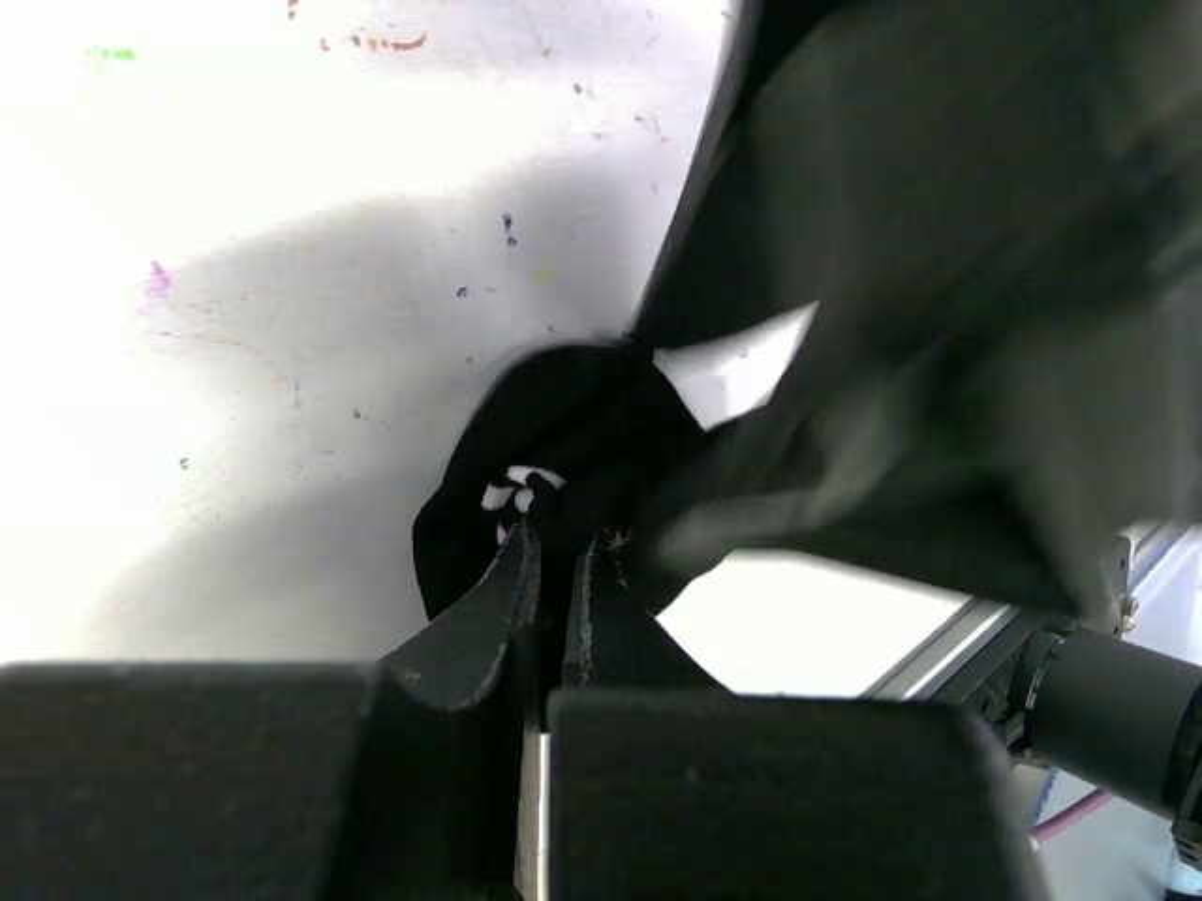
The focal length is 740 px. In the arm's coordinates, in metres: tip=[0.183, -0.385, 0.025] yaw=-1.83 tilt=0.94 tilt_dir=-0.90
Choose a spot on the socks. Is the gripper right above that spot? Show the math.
Socks: pixel (549, 428)
Going straight down, the gripper lands at: (526, 525)
Error right in the image ≈ -0.001 m
Error up in the image ≈ 0.023 m
Image right, in the arm's axes = (cos(yaw), sin(yaw)) = (cos(-1.83), sin(-1.83)) = (-0.256, -0.967)
Image up, in the arm's axes = (-sin(yaw), cos(yaw)) = (0.967, -0.256)
Move = error right × image right + error up × image up = -0.001 × (-0.256, -0.967) + 0.023 × (0.967, -0.256) = (0.022, -0.005) m
Target = tip + move = (0.183, -0.385) + (0.022, -0.005) = (0.205, -0.390) m
Distance to move = √(0.022² + (-0.005)²) = 0.023 m
Lined up (within 0.02 m)? 0.023 ≥ 0.02, so no
